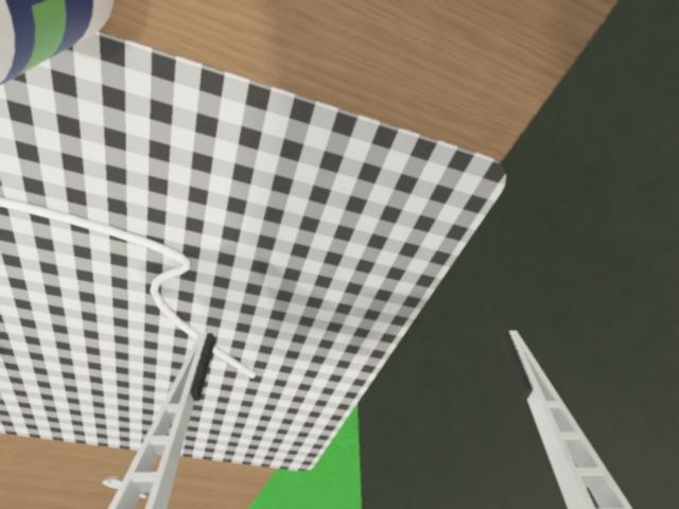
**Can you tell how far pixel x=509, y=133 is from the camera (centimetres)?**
Close to 16.1 cm.

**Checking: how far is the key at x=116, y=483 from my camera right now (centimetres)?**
Approximately 37.9 cm.

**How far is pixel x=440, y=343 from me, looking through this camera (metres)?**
It's about 0.810 m away.

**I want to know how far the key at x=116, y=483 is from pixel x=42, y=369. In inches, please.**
They're about 7.1 in apart.

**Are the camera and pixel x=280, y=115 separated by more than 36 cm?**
No

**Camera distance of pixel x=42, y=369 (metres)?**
The camera is 0.263 m from pixel x=42, y=369.

